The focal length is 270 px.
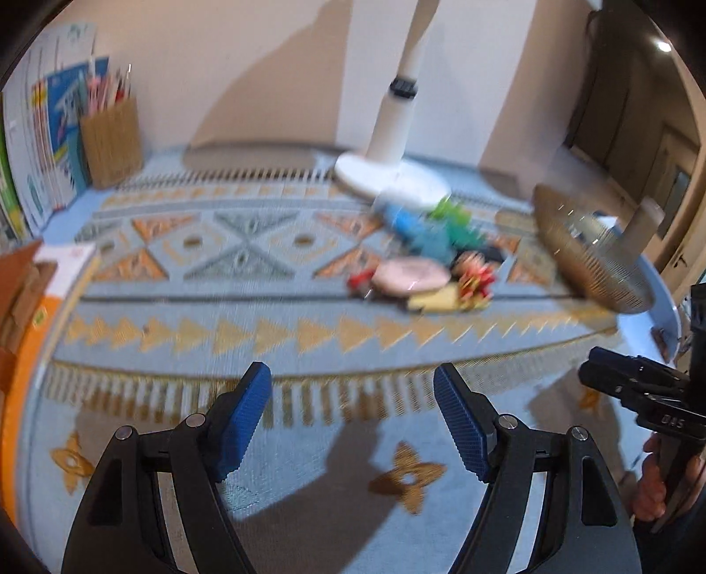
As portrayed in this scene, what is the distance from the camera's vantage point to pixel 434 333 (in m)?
0.187

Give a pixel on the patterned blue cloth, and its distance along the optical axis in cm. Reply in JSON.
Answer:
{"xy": [265, 336], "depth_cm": 16.1}

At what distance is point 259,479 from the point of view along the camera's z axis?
10.5 cm

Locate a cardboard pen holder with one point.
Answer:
(113, 141)

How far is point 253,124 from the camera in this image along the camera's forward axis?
13.09 inches

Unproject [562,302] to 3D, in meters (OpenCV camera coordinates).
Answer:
(0.253, 0.009, 0.251)

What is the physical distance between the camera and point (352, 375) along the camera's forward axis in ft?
0.508

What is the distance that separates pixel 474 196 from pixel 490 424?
40.4 centimetres

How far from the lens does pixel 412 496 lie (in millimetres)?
111

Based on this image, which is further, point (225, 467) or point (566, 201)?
point (566, 201)

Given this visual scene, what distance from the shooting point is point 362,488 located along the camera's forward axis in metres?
0.111

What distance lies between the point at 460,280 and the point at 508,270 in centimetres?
10.6

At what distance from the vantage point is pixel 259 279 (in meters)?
0.191

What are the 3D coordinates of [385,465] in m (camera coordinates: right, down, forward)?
(0.019, 0.089, 0.121)

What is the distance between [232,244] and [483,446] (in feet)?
0.719

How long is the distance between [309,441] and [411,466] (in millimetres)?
57

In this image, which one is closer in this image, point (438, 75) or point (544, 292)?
point (544, 292)

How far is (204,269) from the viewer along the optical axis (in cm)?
18.6

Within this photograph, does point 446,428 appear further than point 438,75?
No
